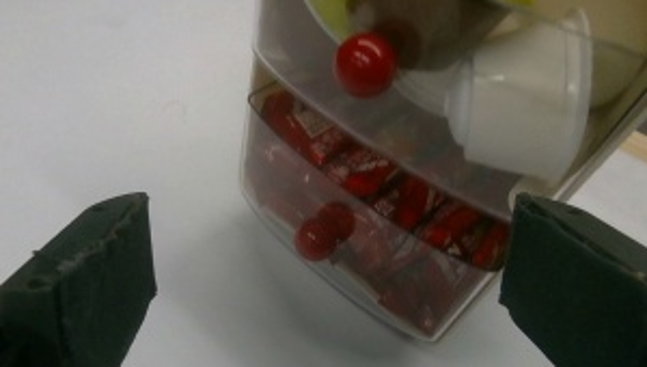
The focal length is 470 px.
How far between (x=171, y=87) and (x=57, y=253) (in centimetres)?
27.3

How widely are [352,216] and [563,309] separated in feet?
0.362

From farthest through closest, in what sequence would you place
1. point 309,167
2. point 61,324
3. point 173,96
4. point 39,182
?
1. point 173,96
2. point 39,182
3. point 309,167
4. point 61,324

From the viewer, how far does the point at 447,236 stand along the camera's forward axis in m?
0.165

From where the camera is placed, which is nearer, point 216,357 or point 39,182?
point 216,357

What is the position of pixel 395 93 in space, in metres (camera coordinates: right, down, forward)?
(0.021, -0.027, 0.144)

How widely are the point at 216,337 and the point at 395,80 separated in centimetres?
13.9

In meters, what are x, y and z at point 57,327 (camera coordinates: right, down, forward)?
(-0.036, 0.019, 0.059)

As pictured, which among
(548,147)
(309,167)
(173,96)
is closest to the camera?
(548,147)

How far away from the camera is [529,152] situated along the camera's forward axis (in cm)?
12.6

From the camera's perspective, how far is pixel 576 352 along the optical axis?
78 millimetres

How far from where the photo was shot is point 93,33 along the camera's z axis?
34.7cm

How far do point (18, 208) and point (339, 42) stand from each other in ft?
0.631

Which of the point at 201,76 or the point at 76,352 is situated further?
the point at 201,76

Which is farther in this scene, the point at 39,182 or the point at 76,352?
the point at 39,182

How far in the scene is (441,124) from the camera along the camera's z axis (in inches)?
5.56

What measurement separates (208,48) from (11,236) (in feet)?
0.668

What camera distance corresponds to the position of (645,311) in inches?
2.62

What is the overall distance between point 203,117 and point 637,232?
0.287 metres

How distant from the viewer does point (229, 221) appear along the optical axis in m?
0.252

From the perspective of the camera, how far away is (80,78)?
309mm

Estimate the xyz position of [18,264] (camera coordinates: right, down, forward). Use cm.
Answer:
(-14.5, 3.8, 21.0)

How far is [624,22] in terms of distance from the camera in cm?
14.0
